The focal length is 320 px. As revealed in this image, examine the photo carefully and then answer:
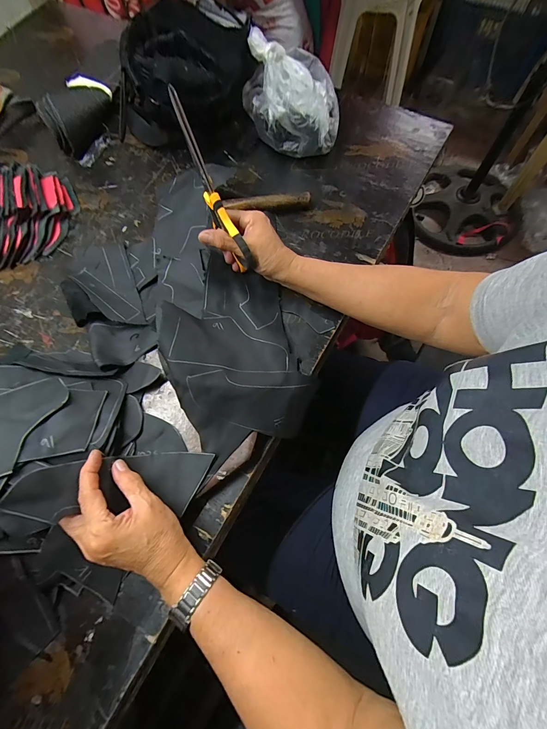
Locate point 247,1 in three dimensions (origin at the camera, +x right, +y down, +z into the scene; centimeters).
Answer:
(-11.9, -165.8, 144.5)

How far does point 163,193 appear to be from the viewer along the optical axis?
0.519m

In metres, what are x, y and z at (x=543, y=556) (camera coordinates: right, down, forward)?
(0.129, 0.092, 0.151)

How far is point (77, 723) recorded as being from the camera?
0.297 meters

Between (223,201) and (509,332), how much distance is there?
425mm

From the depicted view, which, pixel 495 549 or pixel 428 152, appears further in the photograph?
pixel 428 152

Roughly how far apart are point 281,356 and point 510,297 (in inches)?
9.46

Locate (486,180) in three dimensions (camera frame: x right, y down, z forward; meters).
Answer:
(0.885, -0.764, 1.317)

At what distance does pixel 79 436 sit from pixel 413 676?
0.337 metres

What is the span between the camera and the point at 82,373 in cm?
38.4

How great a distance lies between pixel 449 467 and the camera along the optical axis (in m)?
0.228

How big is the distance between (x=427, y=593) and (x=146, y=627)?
0.295m

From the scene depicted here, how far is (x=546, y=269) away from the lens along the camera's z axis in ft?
0.797

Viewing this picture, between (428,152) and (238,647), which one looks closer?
(238,647)

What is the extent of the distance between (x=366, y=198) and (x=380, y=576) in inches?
20.17

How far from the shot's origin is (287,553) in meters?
0.435

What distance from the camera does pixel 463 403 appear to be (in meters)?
0.236

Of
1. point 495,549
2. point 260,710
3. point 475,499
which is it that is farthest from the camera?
point 260,710

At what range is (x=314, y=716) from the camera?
238 millimetres

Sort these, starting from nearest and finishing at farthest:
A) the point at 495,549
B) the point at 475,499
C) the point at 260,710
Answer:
the point at 495,549
the point at 475,499
the point at 260,710

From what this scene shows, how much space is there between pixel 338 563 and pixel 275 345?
0.918ft

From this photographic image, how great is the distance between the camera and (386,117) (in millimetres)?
556

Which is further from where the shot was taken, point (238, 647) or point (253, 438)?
point (253, 438)
